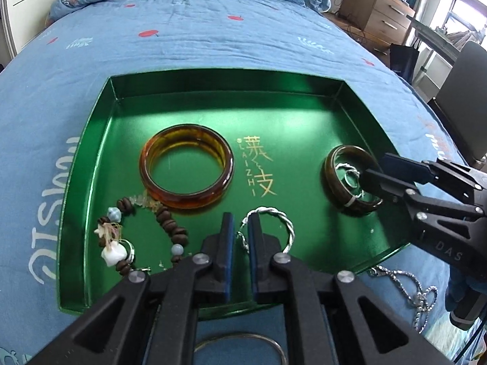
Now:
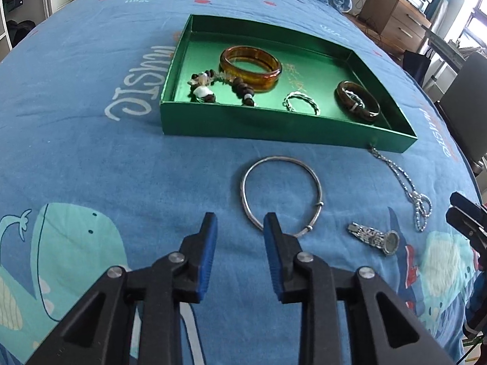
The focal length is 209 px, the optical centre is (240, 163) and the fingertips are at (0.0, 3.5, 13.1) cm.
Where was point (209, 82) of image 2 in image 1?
[118, 232]
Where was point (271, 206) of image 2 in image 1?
out of view
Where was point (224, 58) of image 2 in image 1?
[142, 168]
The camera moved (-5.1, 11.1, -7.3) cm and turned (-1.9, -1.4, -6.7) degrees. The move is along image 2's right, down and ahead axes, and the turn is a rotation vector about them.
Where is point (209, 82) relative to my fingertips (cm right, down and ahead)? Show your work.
In image 1: (118, 232)
Lens distortion: too large to triangulate
Estimated depth ≈ 19.1 cm
Right of the camera ≈ -3.0 cm
Down from the camera ≈ -7.9 cm
Offset = (right, down, depth) − fingertips = (-3.0, -7.9, 19.1) − (0.0, 3.5, 13.1) = (-3.0, -11.4, 6.0) cm
Between the fingers? no
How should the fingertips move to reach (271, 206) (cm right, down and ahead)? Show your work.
In image 1: out of view, so can't triangulate
Estimated depth ≈ 15.3 cm
Right of the camera = (x − centre x) × depth / focal length = (271 − 240) × 15.3 / 209 = 2.3 cm
Down from the camera = (y − centre y) × depth / focal length = (206 − 163) × 15.3 / 209 = 3.1 cm
Offset = (right, down, depth) − fingertips = (2.3, 3.1, 15.3) − (0.0, 3.5, 13.1) = (2.3, -0.4, 2.2) cm
Between the fingers? no
